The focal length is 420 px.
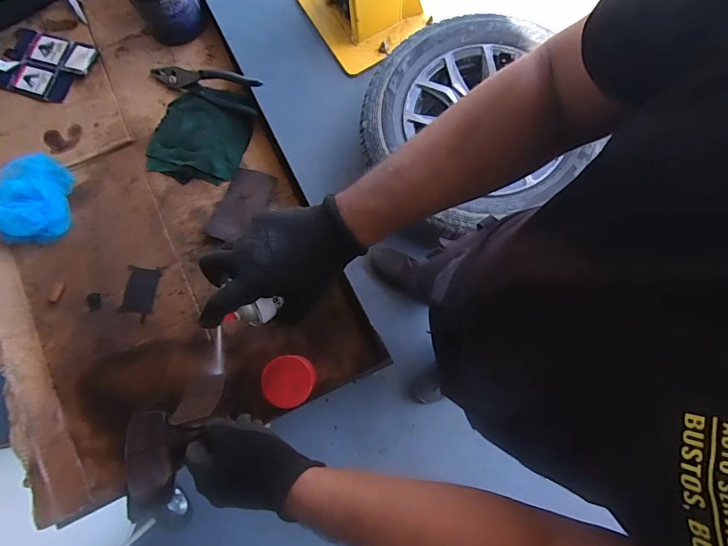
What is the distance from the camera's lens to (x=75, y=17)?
2.351ft

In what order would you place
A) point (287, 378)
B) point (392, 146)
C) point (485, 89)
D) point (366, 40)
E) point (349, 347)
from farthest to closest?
point (366, 40)
point (392, 146)
point (349, 347)
point (287, 378)
point (485, 89)

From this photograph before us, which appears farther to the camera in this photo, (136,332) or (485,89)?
(136,332)

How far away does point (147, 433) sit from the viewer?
530mm

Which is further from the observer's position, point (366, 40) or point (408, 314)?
point (366, 40)

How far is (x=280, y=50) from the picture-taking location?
5.222 feet

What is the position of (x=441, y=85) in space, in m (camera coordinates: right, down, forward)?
(0.237, -0.570, 1.288)

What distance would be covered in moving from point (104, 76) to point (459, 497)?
2.601 ft

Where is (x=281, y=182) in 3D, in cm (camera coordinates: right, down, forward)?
(-12.4, -13.5, 63.6)

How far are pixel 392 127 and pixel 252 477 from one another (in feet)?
3.610

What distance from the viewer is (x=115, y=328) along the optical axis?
1.995 ft

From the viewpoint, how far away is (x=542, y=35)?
4.144 feet

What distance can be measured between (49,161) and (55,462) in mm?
440

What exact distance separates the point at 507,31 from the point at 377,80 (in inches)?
16.74

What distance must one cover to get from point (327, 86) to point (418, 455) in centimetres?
134.7

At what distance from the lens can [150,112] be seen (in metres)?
0.673

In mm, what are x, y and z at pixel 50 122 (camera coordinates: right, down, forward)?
(-503, -242, 680)

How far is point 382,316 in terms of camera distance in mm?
1335

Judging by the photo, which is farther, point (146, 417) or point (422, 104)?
point (422, 104)

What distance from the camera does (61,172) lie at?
649mm

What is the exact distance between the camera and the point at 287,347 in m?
0.582

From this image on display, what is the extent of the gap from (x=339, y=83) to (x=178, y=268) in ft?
4.104

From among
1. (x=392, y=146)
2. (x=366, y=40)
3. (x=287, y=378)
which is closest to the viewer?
(x=287, y=378)
